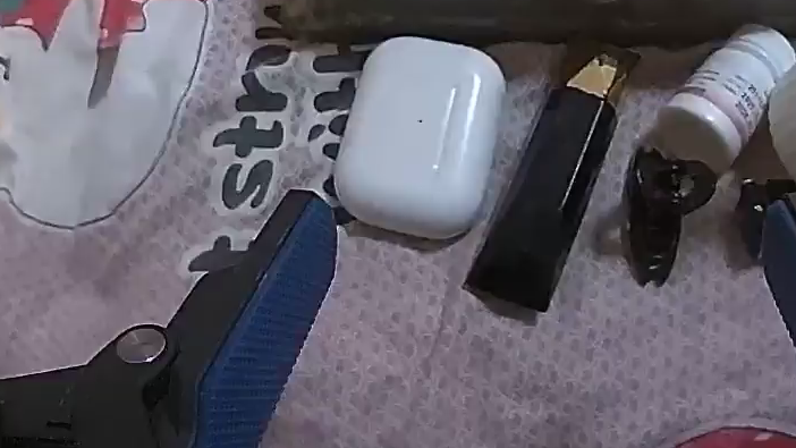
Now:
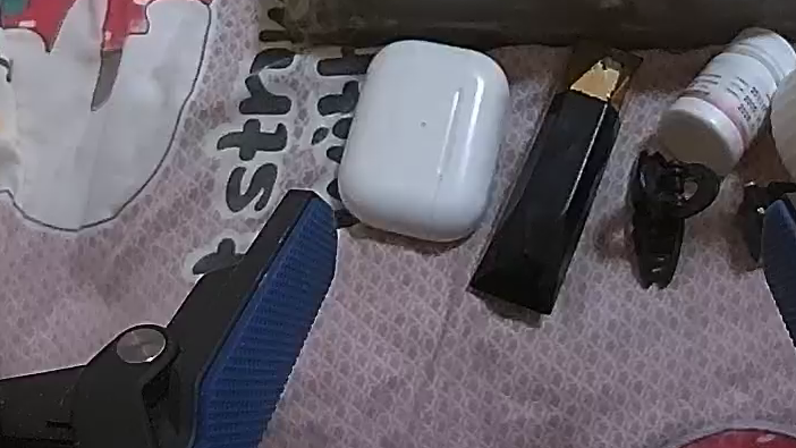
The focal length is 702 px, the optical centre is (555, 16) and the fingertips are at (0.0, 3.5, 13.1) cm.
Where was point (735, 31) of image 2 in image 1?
[732, 27]
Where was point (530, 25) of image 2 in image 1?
[526, 21]
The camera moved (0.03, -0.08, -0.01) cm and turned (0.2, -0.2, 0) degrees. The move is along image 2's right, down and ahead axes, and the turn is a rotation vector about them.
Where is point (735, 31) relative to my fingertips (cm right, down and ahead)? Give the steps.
Same point in image 1: (732, 27)
Lens distortion: small
Without the rotation = (732, 27) rotated by (-0.2, 0.2, 0) degrees = (735, 29)
Shift in y = 29 - 31 = -2 px, too small to triangulate
Depth by eye ≈ 22.8 cm
Right of the camera ≈ 6.0 cm
Down from the camera ≈ 0.5 cm
From the fingertips = (right, down, depth) - fingertips = (6.0, 0.5, 22.8) - (0.0, 3.5, 13.1) = (6.0, -3.0, 9.7) cm
Between the fingers? no
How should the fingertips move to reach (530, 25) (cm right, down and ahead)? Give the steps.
Same point in image 1: (526, 21)
Lens distortion: small
Without the rotation = (526, 21) rotated by (-0.2, 0.2, 0) degrees = (528, 23)
Shift in x = 528 - 530 = -2 px, too small to triangulate
Depth by eye ≈ 22.0 cm
Right of the camera = (x - centre x) * depth / focal length = (530 - 555) * 22.0 / 702 = -0.8 cm
Down from the camera = (y - centre y) * depth / focal length = (25 - 16) * 22.0 / 702 = 0.3 cm
From the fingertips = (right, down, depth) - fingertips = (-0.8, 0.3, 22.0) - (0.0, 3.5, 13.1) = (-0.8, -3.2, 8.9) cm
Between the fingers? no
